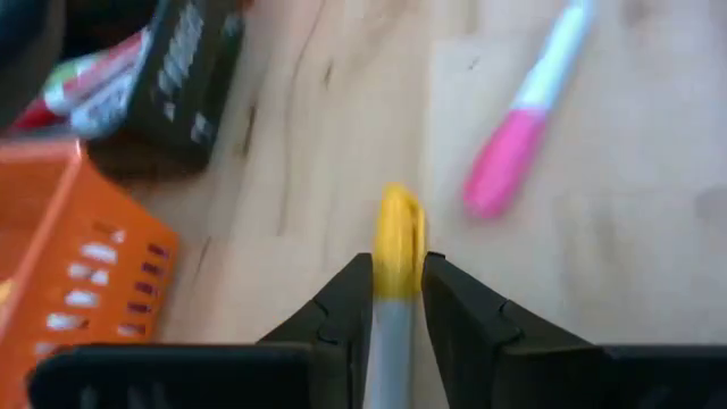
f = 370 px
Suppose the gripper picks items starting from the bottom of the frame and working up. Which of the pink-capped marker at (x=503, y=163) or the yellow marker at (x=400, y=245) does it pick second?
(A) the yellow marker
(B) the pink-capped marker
(B)
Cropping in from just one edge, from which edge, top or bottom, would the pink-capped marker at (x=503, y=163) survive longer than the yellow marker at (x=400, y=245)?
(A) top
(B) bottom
(B)
